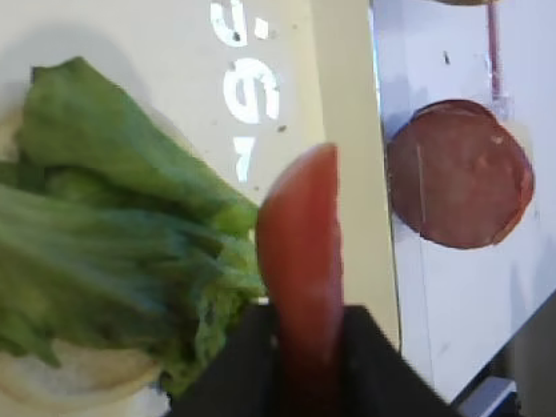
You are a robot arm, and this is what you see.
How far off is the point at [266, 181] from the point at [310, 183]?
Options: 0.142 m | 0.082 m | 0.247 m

0.142 m

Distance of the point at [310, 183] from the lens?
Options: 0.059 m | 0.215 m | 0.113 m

0.113 m

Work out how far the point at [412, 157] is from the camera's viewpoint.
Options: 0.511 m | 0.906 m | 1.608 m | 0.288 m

0.288 m

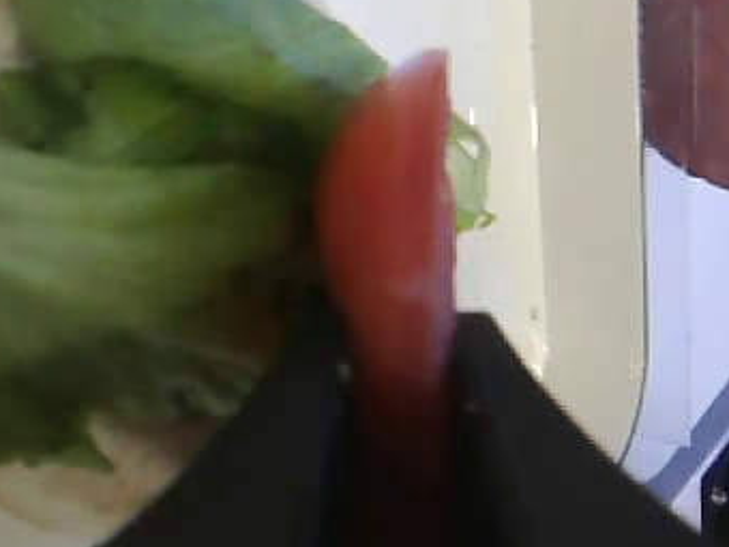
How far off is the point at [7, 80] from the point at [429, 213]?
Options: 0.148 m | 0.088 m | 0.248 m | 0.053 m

0.053 m

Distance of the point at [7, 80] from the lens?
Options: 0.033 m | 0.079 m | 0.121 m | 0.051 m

0.121 m

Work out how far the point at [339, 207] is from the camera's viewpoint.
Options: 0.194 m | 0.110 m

0.110 m

